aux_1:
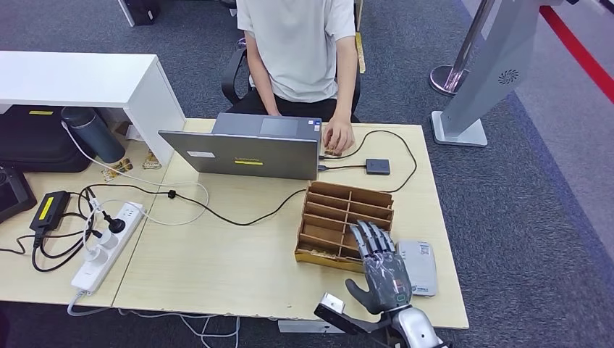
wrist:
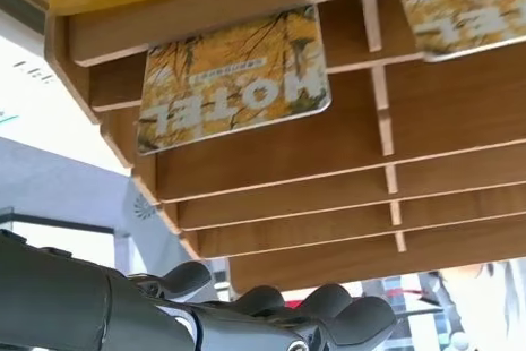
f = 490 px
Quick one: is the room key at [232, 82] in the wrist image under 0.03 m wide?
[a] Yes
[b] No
[b] No
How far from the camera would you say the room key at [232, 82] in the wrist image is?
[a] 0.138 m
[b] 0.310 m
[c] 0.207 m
[a] 0.138 m
